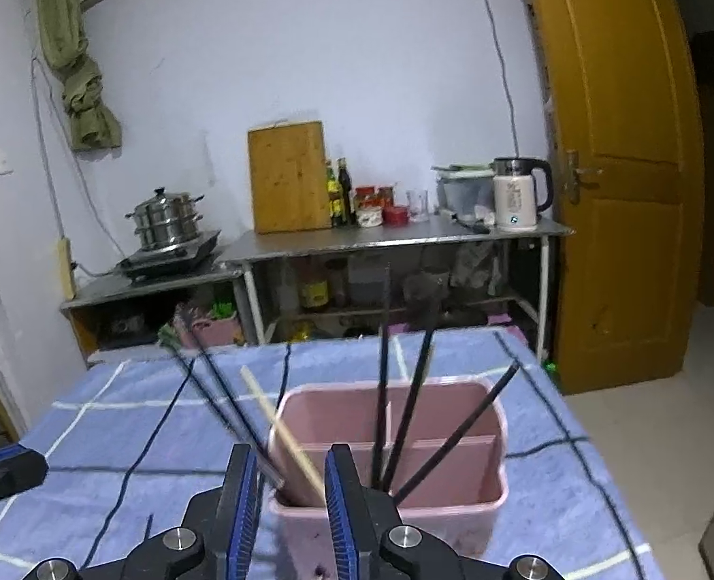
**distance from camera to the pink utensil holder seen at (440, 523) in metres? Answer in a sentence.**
Its depth is about 0.21m.

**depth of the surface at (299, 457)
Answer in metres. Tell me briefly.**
0.26m from the camera.

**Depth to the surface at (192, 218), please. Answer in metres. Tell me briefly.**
1.45m.

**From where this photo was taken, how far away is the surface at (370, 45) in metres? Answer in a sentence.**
It's 1.51m away.

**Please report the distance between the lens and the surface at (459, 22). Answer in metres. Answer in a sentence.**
It's about 1.47m away.

